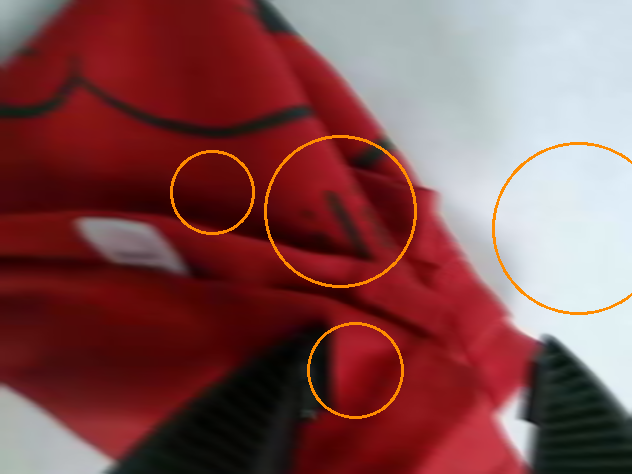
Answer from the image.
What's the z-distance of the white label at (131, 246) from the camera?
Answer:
0.136 meters
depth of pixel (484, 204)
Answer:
0.161 meters
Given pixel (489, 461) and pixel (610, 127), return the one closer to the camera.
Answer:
Pixel (489, 461)
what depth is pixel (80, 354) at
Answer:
0.139 meters
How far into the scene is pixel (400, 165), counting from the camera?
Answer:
0.148 meters
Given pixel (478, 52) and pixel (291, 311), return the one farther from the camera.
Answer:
Pixel (478, 52)
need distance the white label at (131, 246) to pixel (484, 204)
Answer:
0.093 meters
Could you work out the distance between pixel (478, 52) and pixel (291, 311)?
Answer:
0.085 meters
